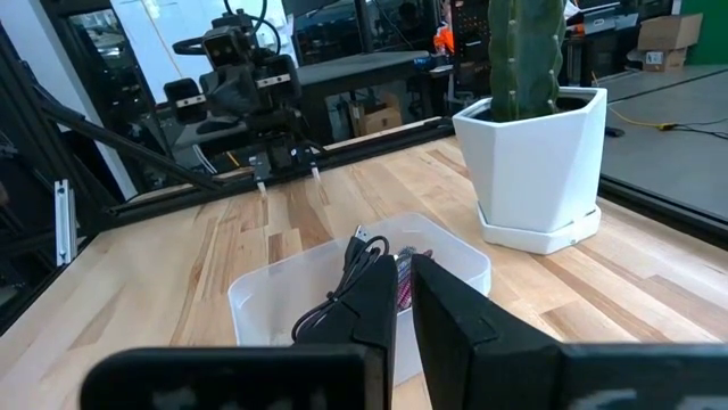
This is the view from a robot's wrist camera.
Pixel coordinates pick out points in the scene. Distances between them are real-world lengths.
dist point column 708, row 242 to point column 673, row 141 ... 299.1 centimeters
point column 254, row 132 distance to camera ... 69.3 centimeters
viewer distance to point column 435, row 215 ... 50.2 centimeters
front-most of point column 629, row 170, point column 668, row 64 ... Point column 629, row 170
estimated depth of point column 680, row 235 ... 36.6 centimeters
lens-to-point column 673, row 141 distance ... 263.5 centimeters
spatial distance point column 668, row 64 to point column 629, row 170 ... 287.7 centimeters
